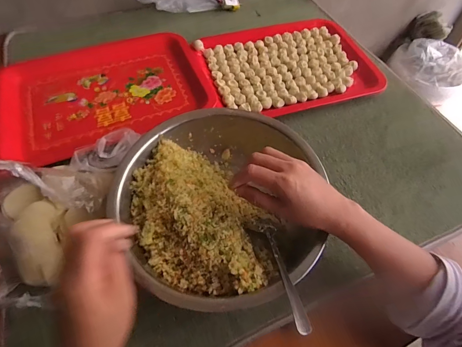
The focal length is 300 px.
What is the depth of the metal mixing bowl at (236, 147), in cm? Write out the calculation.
Edges: (113, 180), (328, 180)
True size ≈ 30.2 cm
Apparent size = 328 - 113 = 215 px
Distance from the camera = focal length · true size / apparent size = 300 · 30.2 / 215 = 42.1 cm
